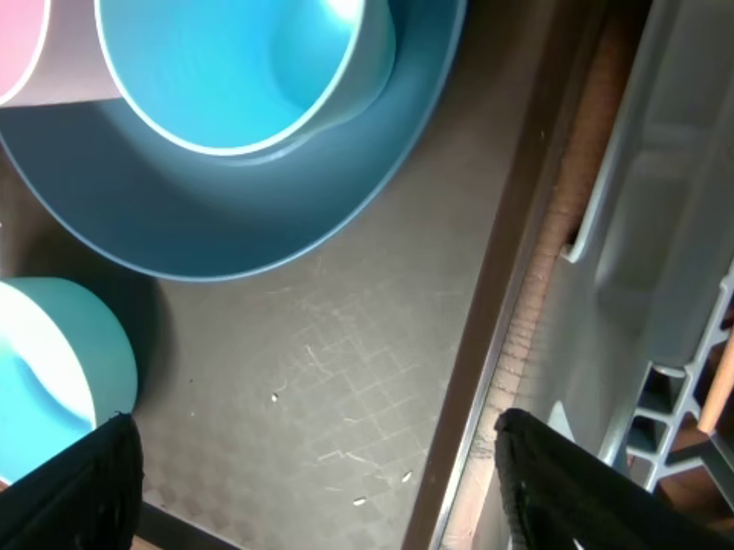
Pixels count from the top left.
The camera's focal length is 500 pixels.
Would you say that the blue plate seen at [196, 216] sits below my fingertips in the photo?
no
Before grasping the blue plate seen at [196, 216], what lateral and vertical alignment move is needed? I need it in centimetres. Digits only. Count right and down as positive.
(-5.1, -0.2)
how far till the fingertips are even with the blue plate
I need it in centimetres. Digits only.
14.0
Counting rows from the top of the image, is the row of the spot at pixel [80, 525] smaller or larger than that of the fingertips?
larger
